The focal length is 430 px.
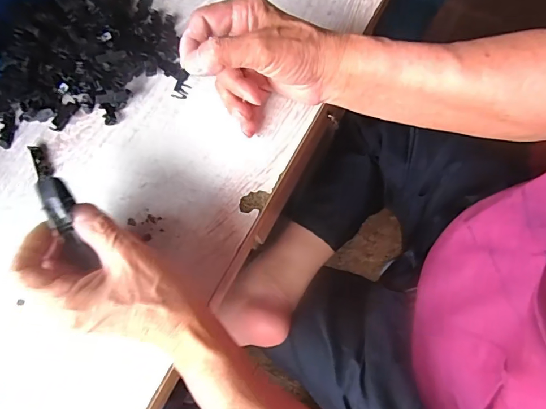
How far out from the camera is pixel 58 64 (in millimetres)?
410

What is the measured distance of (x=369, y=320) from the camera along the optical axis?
0.477 m

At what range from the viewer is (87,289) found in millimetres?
290

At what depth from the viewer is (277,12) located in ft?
1.126

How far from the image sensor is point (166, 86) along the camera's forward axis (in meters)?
0.422

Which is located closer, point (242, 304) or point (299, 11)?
point (299, 11)

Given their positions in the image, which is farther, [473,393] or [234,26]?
[234,26]

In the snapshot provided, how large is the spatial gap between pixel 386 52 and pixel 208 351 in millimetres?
260

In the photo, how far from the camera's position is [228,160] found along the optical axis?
15.67 inches

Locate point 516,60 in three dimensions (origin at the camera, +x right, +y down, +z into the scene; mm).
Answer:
(184, -109, 316)

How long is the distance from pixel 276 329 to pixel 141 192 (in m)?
0.237

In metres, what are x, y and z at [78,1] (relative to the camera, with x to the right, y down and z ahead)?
(-0.176, -0.185, 0.415)

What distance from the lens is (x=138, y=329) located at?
293 mm

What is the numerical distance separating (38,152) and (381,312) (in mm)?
370

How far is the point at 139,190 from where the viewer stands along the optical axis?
393 mm

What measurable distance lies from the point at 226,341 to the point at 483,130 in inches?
10.88

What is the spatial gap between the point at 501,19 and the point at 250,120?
4.316ft

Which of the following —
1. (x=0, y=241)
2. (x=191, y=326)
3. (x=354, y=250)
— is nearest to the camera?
(x=191, y=326)

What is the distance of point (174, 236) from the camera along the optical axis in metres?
0.377

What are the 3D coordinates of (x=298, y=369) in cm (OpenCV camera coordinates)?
(3.4, 21.7, 54.9)

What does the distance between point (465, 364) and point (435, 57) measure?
0.240 m

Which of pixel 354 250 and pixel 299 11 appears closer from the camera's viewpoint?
pixel 299 11

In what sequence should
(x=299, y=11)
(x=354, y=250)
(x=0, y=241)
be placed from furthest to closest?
(x=354, y=250)
(x=299, y=11)
(x=0, y=241)
